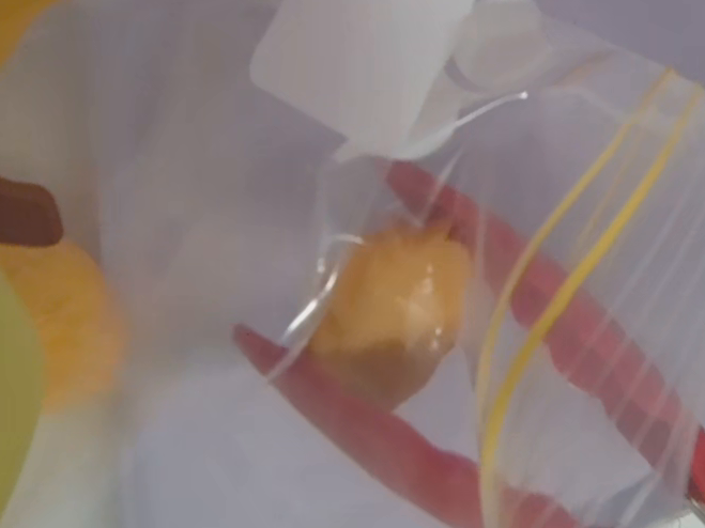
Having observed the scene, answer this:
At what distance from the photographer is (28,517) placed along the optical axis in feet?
0.628

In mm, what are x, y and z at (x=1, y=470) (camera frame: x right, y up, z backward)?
(-78, -42, -186)

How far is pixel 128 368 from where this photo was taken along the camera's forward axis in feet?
0.642

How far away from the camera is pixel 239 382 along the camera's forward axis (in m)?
0.208

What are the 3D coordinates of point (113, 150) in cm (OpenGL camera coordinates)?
(-5.8, 2.8, -18.8)

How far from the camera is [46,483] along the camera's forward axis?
0.630 ft

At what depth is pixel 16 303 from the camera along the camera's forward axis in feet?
0.587

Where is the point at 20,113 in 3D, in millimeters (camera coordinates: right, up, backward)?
(-77, 35, -179)

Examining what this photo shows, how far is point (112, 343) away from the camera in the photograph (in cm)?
19.2

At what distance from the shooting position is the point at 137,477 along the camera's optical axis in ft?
0.660

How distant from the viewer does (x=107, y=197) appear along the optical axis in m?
0.188

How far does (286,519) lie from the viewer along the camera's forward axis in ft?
0.713
